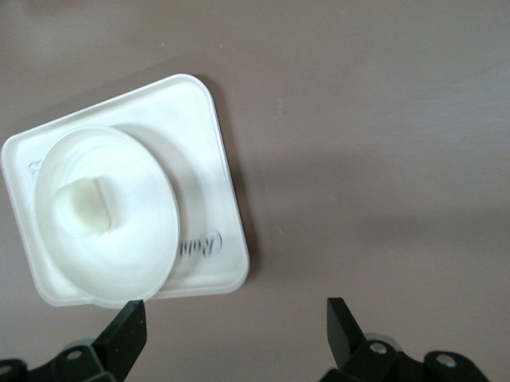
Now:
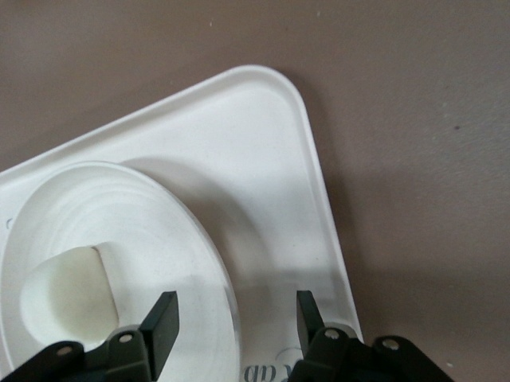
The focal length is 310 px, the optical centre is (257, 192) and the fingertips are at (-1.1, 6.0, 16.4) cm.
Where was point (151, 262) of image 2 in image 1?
[130, 187]
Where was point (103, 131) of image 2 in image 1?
[97, 107]
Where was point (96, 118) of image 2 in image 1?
[92, 97]
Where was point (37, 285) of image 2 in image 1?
[64, 198]
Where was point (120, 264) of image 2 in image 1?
[111, 188]
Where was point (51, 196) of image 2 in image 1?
[64, 147]
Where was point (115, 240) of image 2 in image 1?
[107, 174]
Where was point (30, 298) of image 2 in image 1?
[60, 206]
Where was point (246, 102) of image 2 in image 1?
[183, 94]
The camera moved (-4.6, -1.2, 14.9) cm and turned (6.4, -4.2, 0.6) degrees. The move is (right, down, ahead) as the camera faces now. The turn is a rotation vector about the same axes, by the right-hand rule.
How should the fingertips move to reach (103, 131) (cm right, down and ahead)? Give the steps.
Match in image 1: (97, 107)
Lens distortion: small
Without the rotation = (97, 107) rotated by (-6.4, 4.2, -0.6) degrees = (127, 147)
Disparity in x = 127 - 103 = 24 px
Pixels from centre = 127 - 257 = -130 px
Depth = (focal length * move right - pixels from centre * move ahead) / disparity = (310 * (-4.6) - (-130) * 14.9) / 24 = (-1426 - (-1937)) / 24 = 511 / 24 = 21.3 cm
Right of the camera = (x - centre x) * depth / focal length = (103 - 257) * 21.3 / 310 = -10.6 cm
Down from the camera = (y - centre y) * depth / focal length = (131 - 192) * 21.3 / 310 = -4.2 cm
From the fingertips = (right, down, depth) - fingertips = (-10.6, -4.2, 21.3) - (-1.1, 6.0, 16.4) = (-9.5, -10.2, 4.9) cm
Would closing now pinch that exact spot? no
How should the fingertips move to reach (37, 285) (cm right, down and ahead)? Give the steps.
Match in image 1: (64, 198)
Lens distortion: small
Without the rotation = (64, 198) rotated by (-6.4, 4.2, -0.6) degrees = (93, 234)
Disparity in x = 93 - 37 = 56 px
Pixels from centre = 93 - 257 = -164 px
Depth = (focal length * move right - pixels from centre * move ahead) / disparity = (310 * (-4.6) - (-164) * 14.9) / 56 = (-1426 - (-2443.6)) / 56 = 1017.6 / 56 = 18.2 cm
Right of the camera ≈ -13.0 cm
Down from the camera ≈ 5.6 cm
From the fingertips = (right, down, depth) - fingertips = (-13.0, 5.6, 18.2) - (-1.1, 6.0, 16.4) = (-11.9, -0.4, 1.8) cm
Would closing now pinch that exact spot? no
